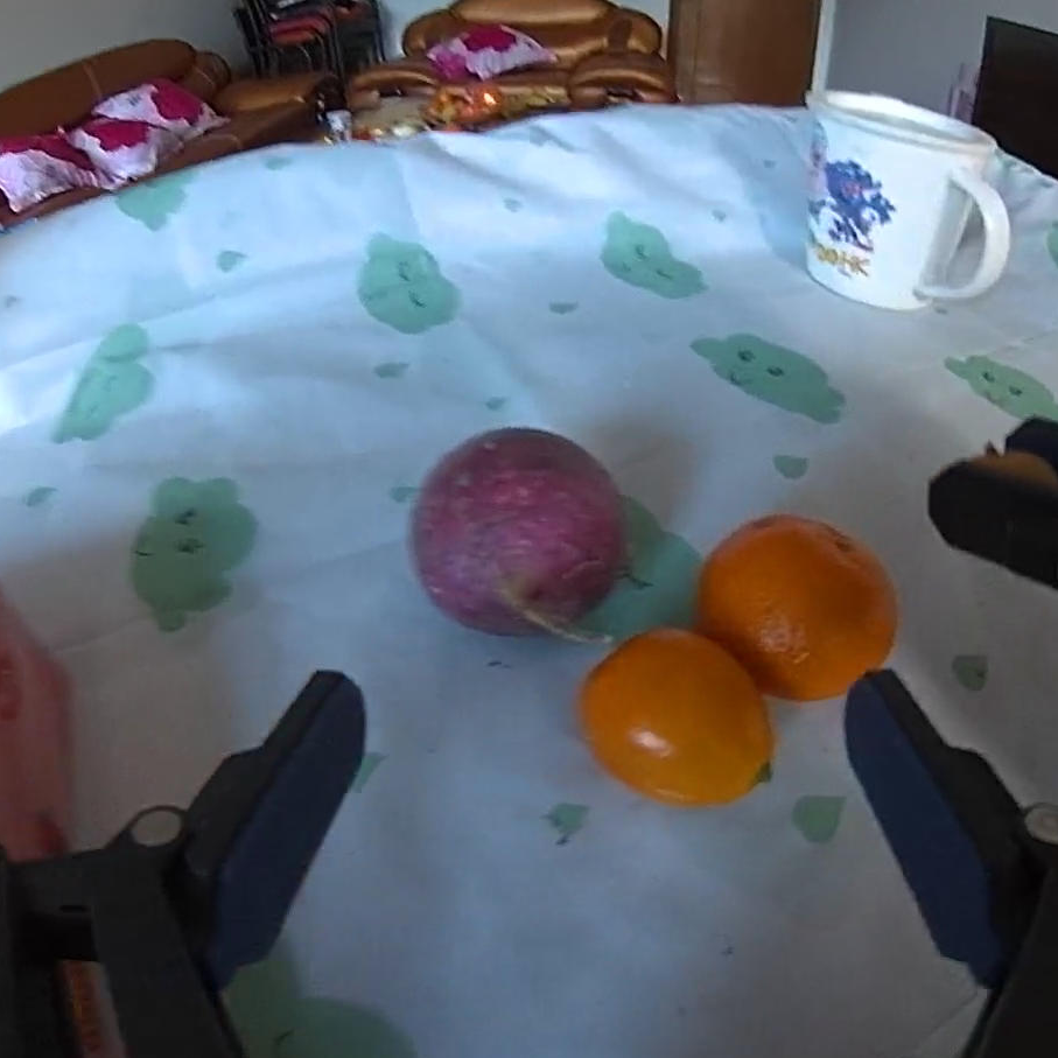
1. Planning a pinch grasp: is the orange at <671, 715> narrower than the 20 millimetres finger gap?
No.
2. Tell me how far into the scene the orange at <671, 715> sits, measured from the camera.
Approx. 133 millimetres.
